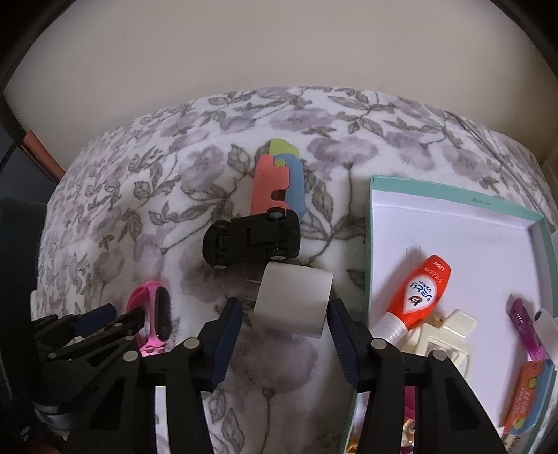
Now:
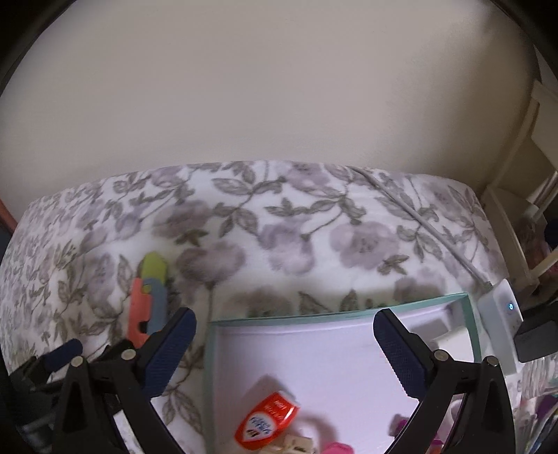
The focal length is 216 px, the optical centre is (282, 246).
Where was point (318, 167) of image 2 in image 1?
[419, 104]
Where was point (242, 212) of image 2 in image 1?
[365, 120]
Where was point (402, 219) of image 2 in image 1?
[489, 155]
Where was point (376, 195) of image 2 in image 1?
[467, 134]
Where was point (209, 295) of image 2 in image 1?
[348, 173]
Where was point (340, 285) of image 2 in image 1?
[456, 185]
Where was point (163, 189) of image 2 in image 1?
[274, 100]
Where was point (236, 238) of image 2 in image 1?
[365, 135]
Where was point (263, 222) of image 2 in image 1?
[386, 129]
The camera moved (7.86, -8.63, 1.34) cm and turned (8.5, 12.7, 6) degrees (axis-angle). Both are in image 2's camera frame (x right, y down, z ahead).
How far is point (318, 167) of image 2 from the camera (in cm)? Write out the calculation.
In image 1: (419, 104)
Lens distortion: too large to triangulate
Depth by eye ≈ 27.4 cm
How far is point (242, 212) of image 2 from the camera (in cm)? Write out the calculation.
In image 1: (365, 120)
Lens distortion: too large to triangulate
Depth by eye ≈ 23.5 cm
